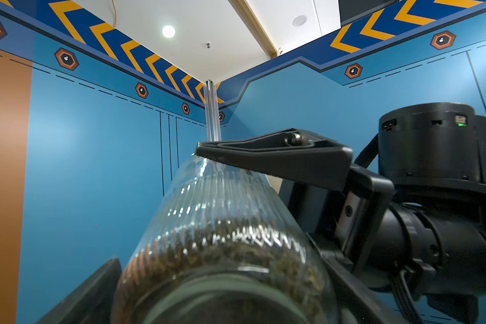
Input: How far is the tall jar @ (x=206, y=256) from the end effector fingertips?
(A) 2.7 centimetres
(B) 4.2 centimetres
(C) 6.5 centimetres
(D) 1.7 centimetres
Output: B
